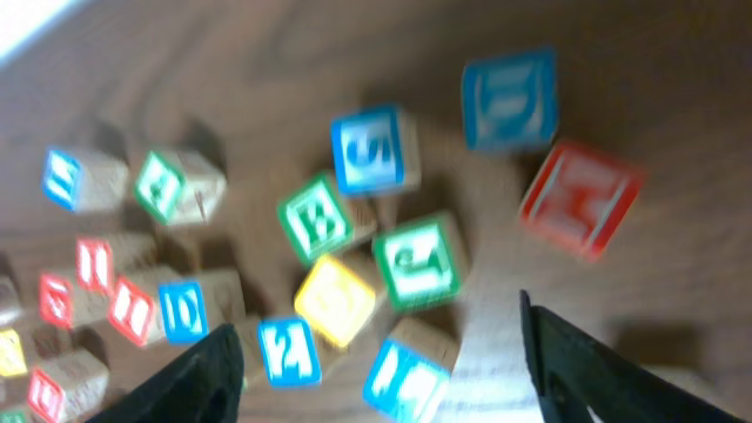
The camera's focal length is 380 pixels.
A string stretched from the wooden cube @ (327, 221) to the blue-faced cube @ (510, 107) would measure 0.085 meters.
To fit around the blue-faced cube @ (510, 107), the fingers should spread 0.031 meters.
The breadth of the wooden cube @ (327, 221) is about 0.035 meters.
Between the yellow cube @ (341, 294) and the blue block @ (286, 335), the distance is 0.036 meters.
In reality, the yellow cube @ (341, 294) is 0.033 meters wide.
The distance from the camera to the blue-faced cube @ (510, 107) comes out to 0.136 meters.
